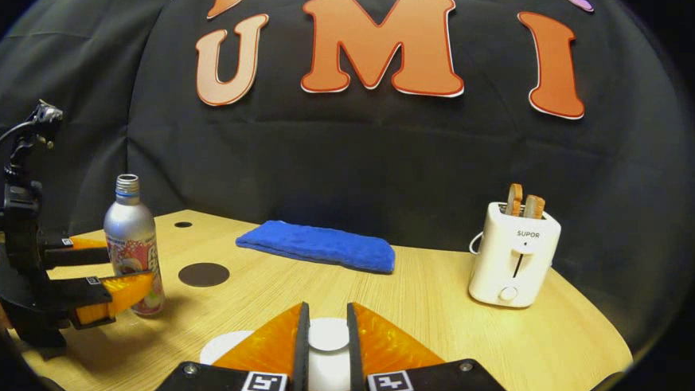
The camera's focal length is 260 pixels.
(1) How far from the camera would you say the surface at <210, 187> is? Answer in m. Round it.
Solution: 0.72 metres
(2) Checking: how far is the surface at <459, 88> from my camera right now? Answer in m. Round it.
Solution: 0.43 metres
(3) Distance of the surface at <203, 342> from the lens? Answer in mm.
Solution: 220 millimetres
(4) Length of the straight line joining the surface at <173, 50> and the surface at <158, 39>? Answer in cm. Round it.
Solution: 17 centimetres
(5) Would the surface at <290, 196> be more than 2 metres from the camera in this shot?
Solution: No
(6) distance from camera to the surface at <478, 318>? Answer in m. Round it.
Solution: 0.29 metres
